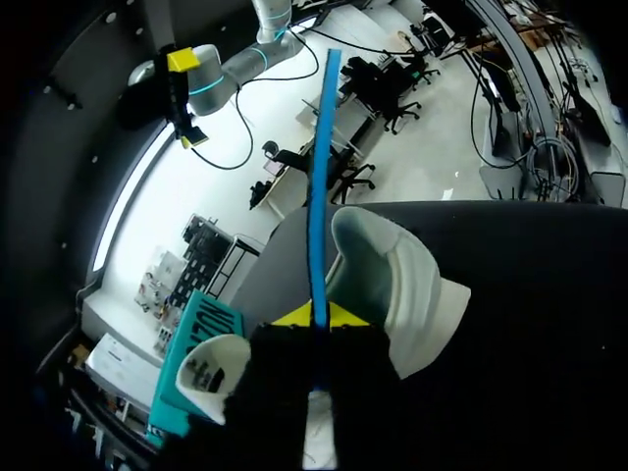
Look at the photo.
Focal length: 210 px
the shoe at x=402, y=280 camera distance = 0.4ft.
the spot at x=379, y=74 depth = 6.0ft.
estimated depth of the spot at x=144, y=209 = 8.1ft.
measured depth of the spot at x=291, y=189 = 10.7ft.
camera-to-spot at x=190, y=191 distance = 8.9ft.
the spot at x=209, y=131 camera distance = 8.7ft.
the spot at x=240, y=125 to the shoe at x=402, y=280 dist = 11.3ft.
